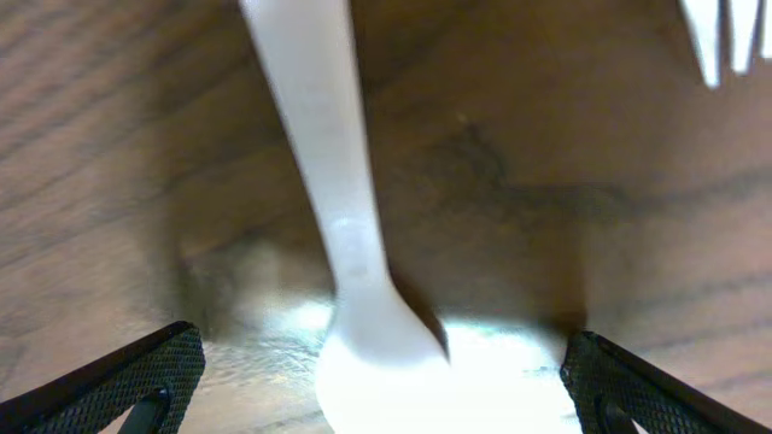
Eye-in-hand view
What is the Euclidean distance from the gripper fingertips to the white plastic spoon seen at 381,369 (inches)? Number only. 0.3
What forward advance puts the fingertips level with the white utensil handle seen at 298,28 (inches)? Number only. 0.6
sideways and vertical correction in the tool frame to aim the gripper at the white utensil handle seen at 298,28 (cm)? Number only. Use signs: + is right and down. (-1.7, -7.3)
